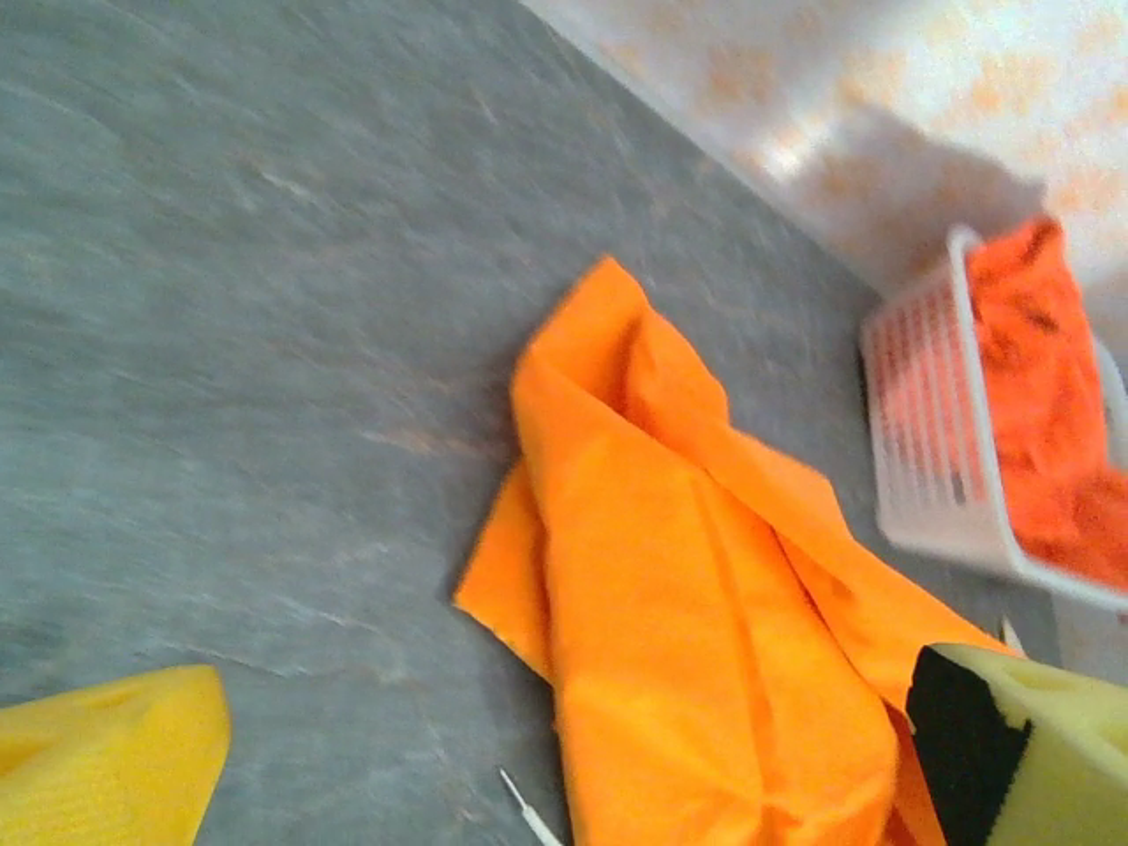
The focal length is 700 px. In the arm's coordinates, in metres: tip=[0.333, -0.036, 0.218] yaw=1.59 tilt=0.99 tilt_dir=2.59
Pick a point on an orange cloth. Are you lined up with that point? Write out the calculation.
Orange cloth: pixel (675, 571)
Spot straight below the gripper: (206, 672)
Gap right in the picture: about 0.172 m
Gap up in the picture: about 0.042 m
Picture right, in the arm's axes = (cos(yaw), sin(yaw)) = (cos(1.59), sin(1.59)) = (-0.019, 1.000)
Picture up, in the arm's axes = (-sin(yaw), cos(yaw)) = (-1.000, -0.019)
Move = gap right * picture right + gap up * picture up = 0.172 * (-0.019, 1.000) + 0.042 * (-1.000, -0.019) = (-0.045, 0.171) m
Target = tip + move = (0.333, -0.036) + (-0.045, 0.171) = (0.288, 0.135) m
Distance to move = sqrt((-0.045)^2 + 0.171^2) = 0.177 m
Lined up (within 0.02 m)? 0.177 >= 0.02, so no
